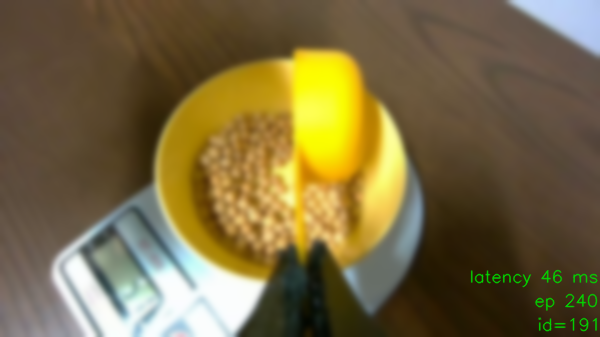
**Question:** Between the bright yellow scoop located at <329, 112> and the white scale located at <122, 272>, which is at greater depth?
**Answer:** the white scale

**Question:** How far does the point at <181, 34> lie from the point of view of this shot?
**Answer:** 28.6 centimetres

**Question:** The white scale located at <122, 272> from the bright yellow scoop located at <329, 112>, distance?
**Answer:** 15.5 centimetres

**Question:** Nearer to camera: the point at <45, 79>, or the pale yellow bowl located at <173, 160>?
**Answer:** the pale yellow bowl located at <173, 160>

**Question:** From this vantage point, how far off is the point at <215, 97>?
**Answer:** 16.9 centimetres

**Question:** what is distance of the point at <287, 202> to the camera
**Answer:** 17.6 centimetres

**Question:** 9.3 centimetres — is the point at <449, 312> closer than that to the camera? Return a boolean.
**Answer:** false

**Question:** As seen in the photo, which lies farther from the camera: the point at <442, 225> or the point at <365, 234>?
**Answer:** the point at <442, 225>

